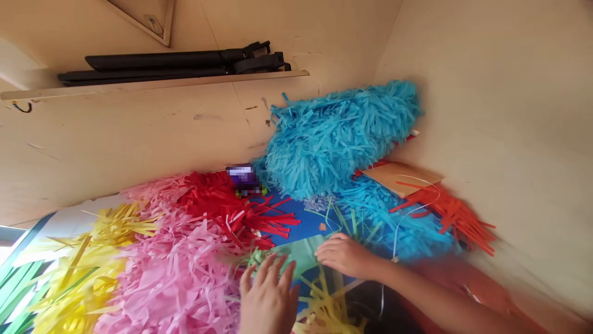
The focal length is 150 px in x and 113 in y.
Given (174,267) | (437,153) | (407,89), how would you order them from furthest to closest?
(437,153) > (407,89) > (174,267)

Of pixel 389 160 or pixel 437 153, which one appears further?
pixel 389 160

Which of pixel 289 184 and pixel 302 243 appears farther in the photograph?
pixel 289 184

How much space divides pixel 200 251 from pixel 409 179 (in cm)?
65.5

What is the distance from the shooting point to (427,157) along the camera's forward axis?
1.628ft

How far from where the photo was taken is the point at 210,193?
44.3cm

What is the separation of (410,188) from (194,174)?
744mm

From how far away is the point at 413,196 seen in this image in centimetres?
46.7

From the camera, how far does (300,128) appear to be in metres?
0.46

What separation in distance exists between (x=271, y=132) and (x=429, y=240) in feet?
2.12

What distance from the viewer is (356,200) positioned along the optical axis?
477 millimetres

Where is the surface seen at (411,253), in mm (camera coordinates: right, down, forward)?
(273, 282, 359)

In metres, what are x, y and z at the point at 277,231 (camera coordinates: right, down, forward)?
(-0.065, 0.243, 0.417)

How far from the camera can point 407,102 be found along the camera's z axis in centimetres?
43.1

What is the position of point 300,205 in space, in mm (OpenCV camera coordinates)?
(1, 167, 474)

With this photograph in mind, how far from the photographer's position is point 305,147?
0.48 metres

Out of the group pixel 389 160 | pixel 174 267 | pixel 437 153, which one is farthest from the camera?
pixel 389 160

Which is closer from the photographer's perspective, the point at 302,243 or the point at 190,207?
the point at 302,243

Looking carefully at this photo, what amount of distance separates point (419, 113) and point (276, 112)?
1.473 ft

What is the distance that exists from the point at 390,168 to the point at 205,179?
2.318ft

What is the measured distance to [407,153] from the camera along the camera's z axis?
21.14 inches

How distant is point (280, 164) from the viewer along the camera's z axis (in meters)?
0.50

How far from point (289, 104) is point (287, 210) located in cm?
46.0
